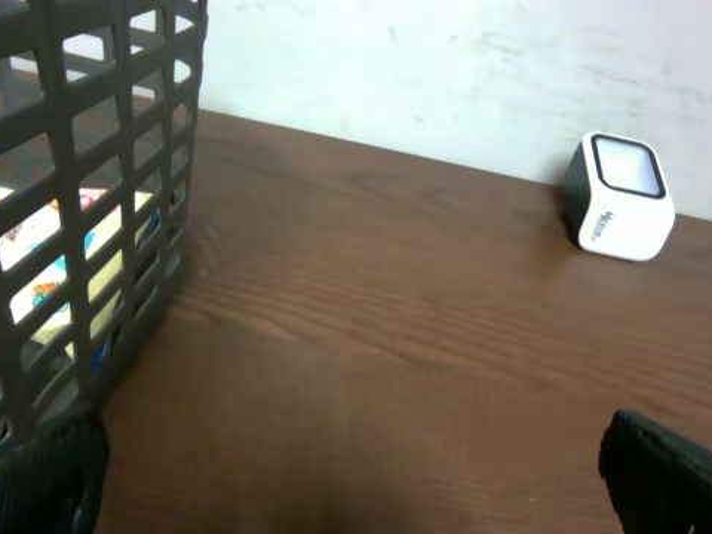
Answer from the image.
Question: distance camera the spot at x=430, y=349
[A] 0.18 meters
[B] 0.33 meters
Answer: B

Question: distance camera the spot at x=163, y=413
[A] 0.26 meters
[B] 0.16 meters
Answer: A

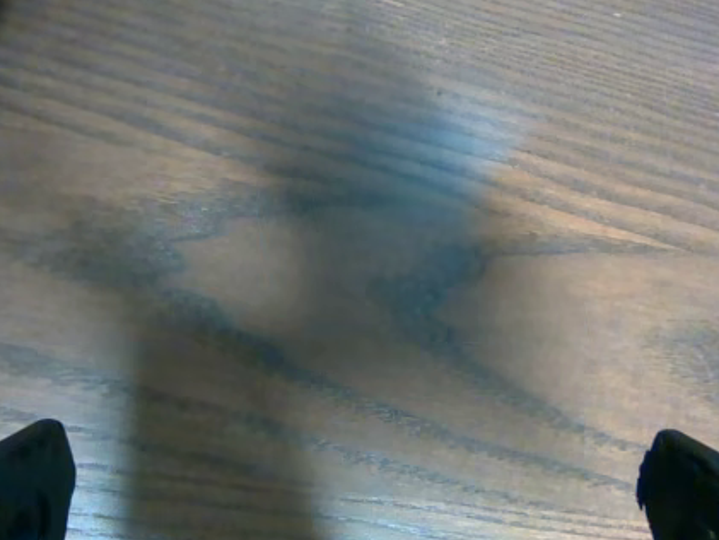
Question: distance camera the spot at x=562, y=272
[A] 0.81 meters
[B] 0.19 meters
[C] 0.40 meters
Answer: B

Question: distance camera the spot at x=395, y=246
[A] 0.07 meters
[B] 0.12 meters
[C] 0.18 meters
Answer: C

